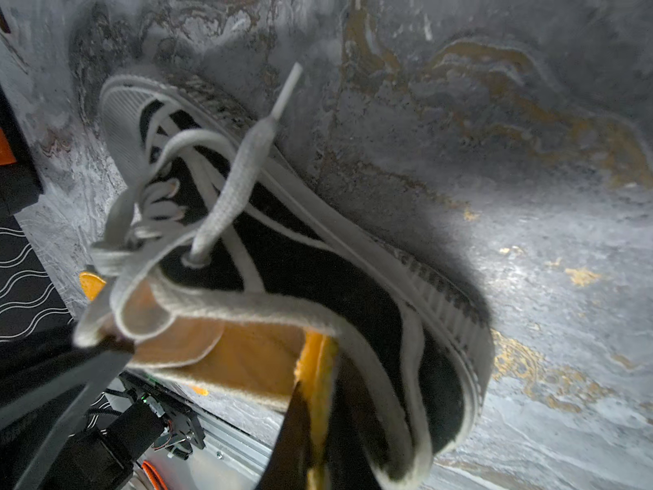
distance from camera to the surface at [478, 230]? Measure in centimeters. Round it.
About 12 centimeters.
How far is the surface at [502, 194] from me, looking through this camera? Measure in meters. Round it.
Estimated at 0.11 meters.
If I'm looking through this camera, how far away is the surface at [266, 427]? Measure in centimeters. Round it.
Depth: 29 centimeters.
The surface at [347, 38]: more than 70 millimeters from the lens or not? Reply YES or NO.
YES
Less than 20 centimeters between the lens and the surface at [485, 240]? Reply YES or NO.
YES
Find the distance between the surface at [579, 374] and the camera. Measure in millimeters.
Depth: 126 millimeters.
